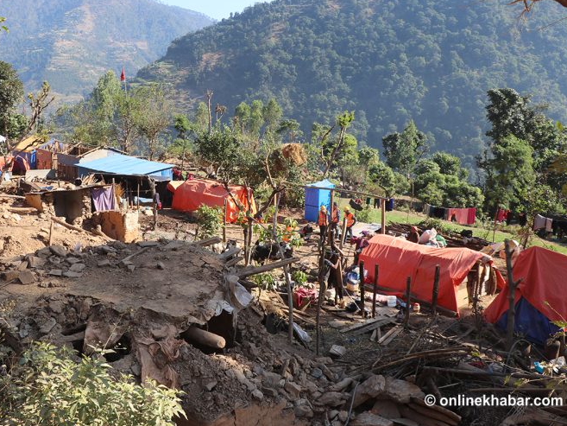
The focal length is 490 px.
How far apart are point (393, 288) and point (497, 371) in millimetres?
5621

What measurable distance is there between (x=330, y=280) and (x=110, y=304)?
5.80m

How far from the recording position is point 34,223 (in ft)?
32.1

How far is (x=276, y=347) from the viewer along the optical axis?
6.08 meters

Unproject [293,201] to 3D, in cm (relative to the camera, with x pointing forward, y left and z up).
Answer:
(2202, -46, 51)

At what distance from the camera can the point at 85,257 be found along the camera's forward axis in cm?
637

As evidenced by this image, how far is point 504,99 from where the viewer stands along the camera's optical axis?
1225 inches

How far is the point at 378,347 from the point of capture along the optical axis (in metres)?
7.21

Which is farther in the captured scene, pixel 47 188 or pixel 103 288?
pixel 47 188

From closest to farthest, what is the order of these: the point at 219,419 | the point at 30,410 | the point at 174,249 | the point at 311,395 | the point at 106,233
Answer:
the point at 30,410 → the point at 219,419 → the point at 311,395 → the point at 174,249 → the point at 106,233

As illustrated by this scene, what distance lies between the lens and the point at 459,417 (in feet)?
16.2

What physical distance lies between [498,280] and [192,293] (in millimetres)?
7798

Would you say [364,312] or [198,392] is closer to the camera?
[198,392]

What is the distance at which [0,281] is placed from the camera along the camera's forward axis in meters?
5.48

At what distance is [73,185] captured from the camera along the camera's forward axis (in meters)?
14.9

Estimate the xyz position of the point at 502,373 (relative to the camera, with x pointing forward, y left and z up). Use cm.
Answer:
(516, -228, -167)

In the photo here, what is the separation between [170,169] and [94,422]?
1880cm

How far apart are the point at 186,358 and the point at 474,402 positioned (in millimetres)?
2983

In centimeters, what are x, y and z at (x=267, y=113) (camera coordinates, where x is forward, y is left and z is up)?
(5406, 173, 1097)

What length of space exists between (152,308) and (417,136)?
41.0m

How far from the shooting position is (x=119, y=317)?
4908mm

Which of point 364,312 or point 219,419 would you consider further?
point 364,312

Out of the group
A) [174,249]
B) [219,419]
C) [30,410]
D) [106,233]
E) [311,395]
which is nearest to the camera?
[30,410]
